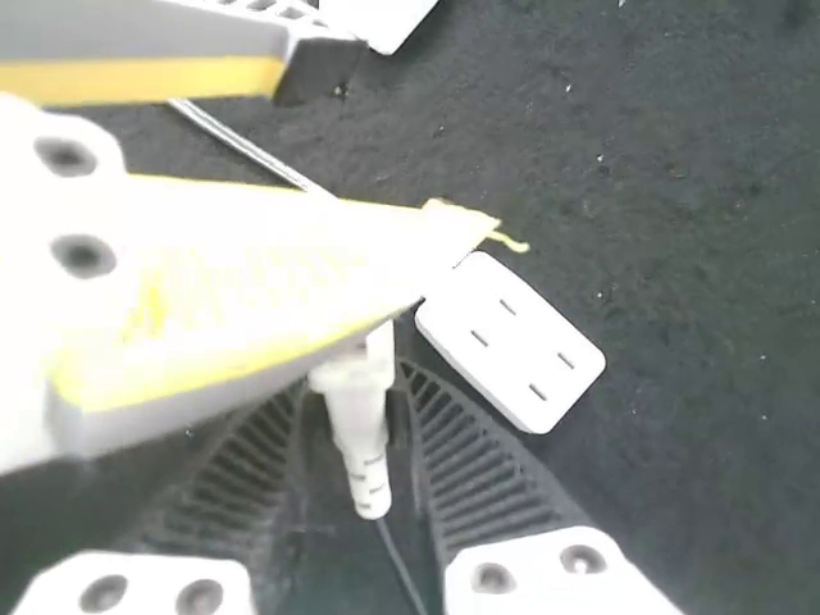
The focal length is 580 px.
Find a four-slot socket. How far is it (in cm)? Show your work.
Position in the image: (513, 358)
Edge pixels: (447, 287), (574, 403)
Size in the image = sqrt((574 - 447)**2 + (403 - 287)**2) = 172 px
True size ~ 4.6 cm
Depth = focal length * true size / size in the image = 580 * 4.6 / 172 = 15.5 cm
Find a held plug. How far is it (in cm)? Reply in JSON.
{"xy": [359, 429], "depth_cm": 11.4}
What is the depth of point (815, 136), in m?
0.201
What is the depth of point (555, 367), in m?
0.156
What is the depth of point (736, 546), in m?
0.173
